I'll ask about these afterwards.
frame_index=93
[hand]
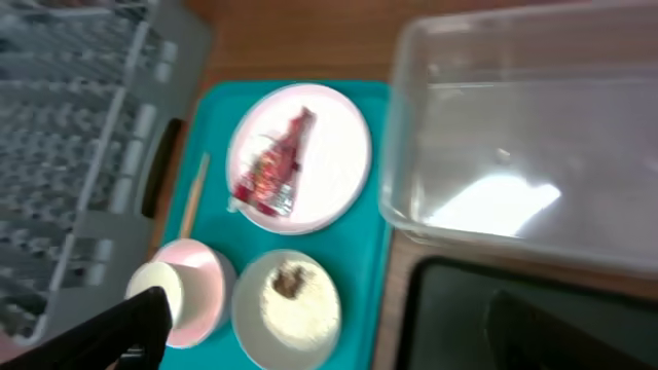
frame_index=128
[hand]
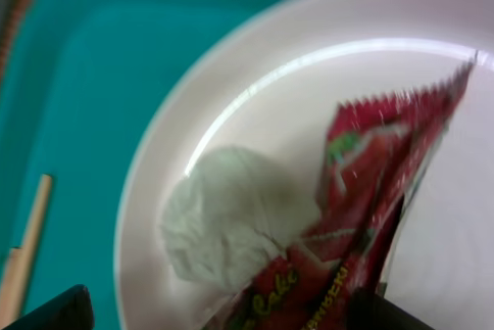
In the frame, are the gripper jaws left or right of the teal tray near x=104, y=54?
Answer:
Right
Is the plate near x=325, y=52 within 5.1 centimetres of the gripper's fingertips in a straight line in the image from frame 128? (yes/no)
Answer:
No
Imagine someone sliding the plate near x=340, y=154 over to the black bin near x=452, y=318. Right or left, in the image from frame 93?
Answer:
Right
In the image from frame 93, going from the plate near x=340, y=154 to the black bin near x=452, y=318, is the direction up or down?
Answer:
Down
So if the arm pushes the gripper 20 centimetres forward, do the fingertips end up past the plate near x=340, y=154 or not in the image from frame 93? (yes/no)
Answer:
No
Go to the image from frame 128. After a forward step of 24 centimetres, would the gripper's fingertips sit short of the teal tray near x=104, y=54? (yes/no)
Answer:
No
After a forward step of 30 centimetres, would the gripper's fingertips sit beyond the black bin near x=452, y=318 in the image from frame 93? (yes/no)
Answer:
Yes
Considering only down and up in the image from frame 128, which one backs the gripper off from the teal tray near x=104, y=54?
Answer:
Down
